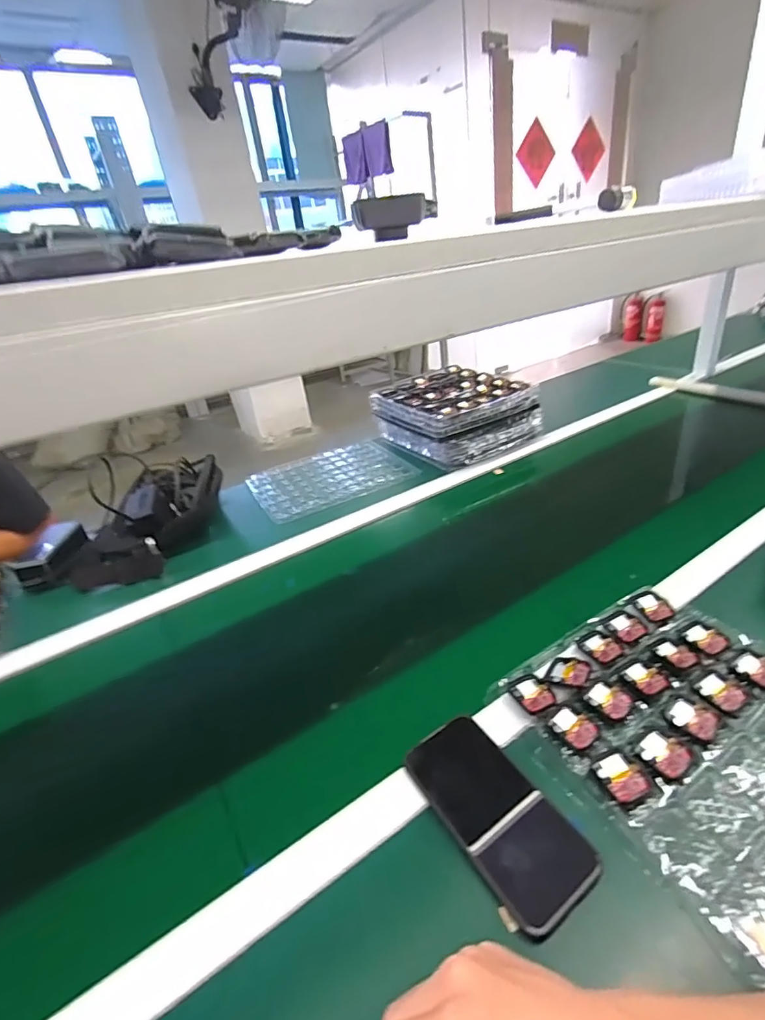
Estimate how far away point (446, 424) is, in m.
1.03
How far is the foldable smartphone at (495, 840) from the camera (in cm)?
39.3
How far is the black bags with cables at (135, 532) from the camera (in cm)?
84.3
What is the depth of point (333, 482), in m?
1.00
